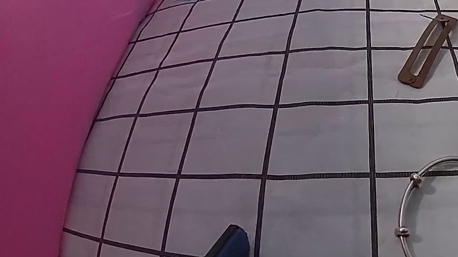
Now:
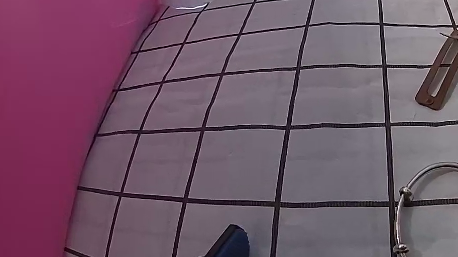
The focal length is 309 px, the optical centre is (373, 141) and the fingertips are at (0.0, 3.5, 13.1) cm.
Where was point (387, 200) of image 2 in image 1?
[368, 171]
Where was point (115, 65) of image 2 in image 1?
[113, 55]
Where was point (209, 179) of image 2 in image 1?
[201, 156]
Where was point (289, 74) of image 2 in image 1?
[278, 58]
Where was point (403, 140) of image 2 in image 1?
[385, 116]
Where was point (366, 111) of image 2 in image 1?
[350, 90]
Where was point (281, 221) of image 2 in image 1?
[267, 193]
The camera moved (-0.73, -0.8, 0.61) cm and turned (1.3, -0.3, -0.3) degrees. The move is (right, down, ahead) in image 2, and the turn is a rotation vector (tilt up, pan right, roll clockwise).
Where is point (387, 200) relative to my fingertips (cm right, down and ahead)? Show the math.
Match in image 1: (368, 171)
Lens distortion: small
Without the rotation = (368, 171) rotated by (-1.3, 0.3, 0.3) degrees = (369, 178)
Parallax in y = 178 - 200 = -22 px
Pixels from centre = 178 - 141 = 37 px
Depth = (focal length * move down - pixels from centre * move ahead) / parallax = (309 * (-0.8) - 37 * 0.61) / (-22) = (-247.2 - 22.57) / (-22) = -269.77 / (-22) = 12.3 cm
Right of the camera = (x - centre x) * depth / focal length = (387 - 373) * 12.3 / 309 = 0.6 cm
Down from the camera = (y - centre y) * depth / focal length = (200 - 141) * 12.3 / 309 = 2.3 cm
From the fingertips = (right, down, depth) - fingertips = (0.6, 2.3, 12.3) - (0.0, 3.5, 13.1) = (0.6, -1.2, -0.8) cm
Between the fingers? maybe
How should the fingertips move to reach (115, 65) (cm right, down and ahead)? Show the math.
Match in image 1: (113, 55)
Lens distortion: too large to triangulate
Estimated depth ~ 15.5 cm
Right of the camera ~ -18.1 cm
Down from the camera ~ -5.3 cm
From the fingertips = (right, down, depth) - fingertips = (-18.1, -5.3, 15.5) - (0.0, 3.5, 13.1) = (-18.1, -8.8, 2.4) cm
Between the fingers? no
